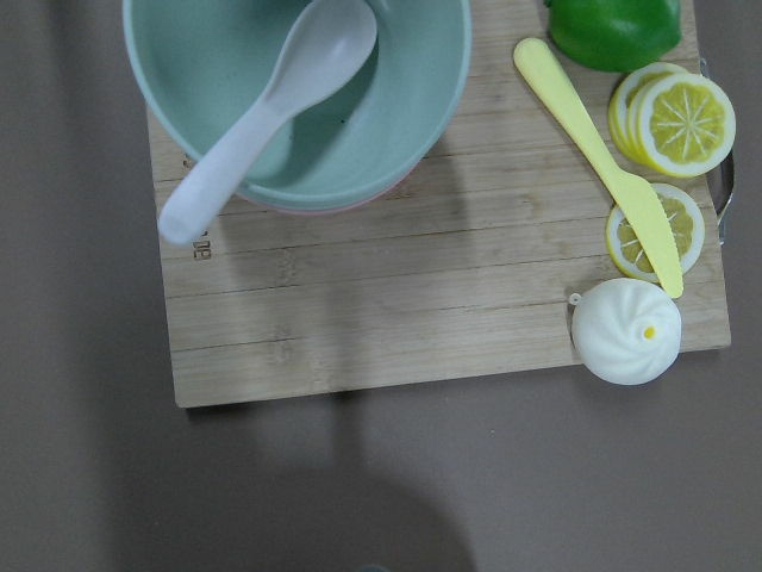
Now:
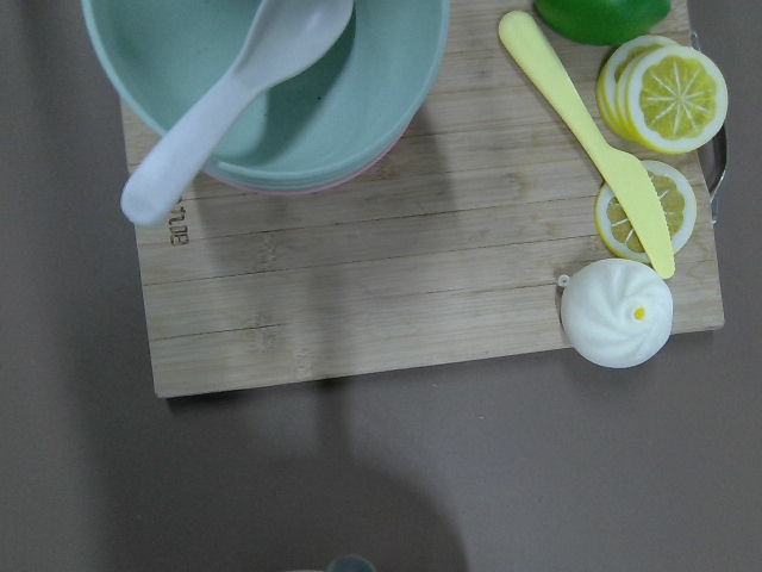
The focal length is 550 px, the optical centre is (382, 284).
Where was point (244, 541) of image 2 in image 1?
[260, 550]
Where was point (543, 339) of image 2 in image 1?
[554, 355]
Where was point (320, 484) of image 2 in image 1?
[335, 494]
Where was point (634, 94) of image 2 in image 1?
[644, 119]
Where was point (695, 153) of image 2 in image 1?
[704, 177]
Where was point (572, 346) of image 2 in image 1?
[582, 363]
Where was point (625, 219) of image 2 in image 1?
[635, 240]
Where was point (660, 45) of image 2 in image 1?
[670, 73]
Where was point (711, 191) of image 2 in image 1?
[718, 213]
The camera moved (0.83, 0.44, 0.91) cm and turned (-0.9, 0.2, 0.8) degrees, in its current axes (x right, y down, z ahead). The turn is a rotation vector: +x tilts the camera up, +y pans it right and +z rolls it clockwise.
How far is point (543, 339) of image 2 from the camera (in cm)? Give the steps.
In image 1: (554, 355)
Lens distortion: small
Without the rotation = (554, 355) rotated by (0.9, -0.2, -0.8) degrees = (552, 344)
Parallax in x = 552 - 543 = 9 px, too small to triangulate
Estimated depth ≈ 32.2 cm
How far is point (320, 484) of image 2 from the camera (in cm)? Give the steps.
In image 1: (335, 494)
Lens distortion: small
Without the rotation = (335, 494) rotated by (0.9, -0.2, -0.8) degrees = (336, 485)
Parallax in x = 336 - 320 = 16 px
Pixels from centre = 336 - 382 = -46 px
Depth = (focal length × move right - pixels from centre × move ahead) / parallax = (550 × 0.83 - (-46) × 0.91) / 16 = (456.5 - (-41.86)) / 16 = 498.36 / 16 = 31.1 cm
